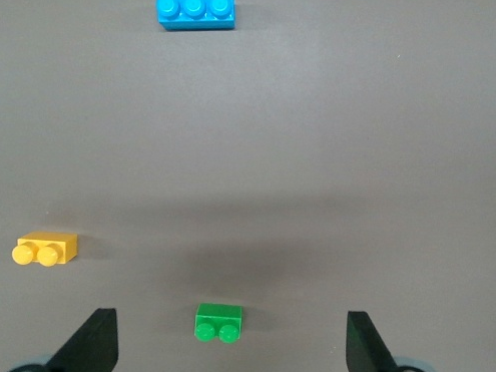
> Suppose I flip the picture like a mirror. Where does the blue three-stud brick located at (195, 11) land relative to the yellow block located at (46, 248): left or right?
left
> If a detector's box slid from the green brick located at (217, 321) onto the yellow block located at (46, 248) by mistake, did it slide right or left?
left
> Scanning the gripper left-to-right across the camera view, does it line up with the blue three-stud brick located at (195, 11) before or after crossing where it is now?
before
